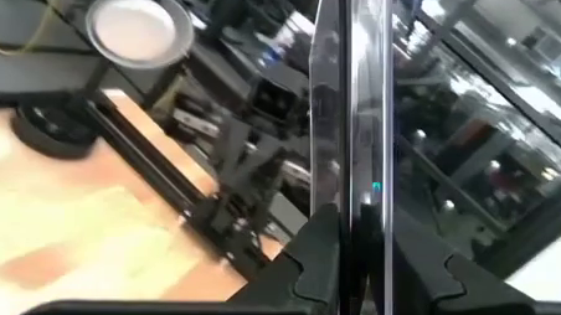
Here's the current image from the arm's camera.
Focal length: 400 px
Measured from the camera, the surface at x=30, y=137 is 64 centimeters away.
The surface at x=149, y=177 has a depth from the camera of 79 centimeters.
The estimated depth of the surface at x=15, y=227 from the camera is 52 centimeters.
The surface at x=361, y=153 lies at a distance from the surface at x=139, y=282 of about 58 centimeters.
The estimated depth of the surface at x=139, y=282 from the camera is 59 centimeters.
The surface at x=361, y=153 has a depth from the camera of 8 centimeters.
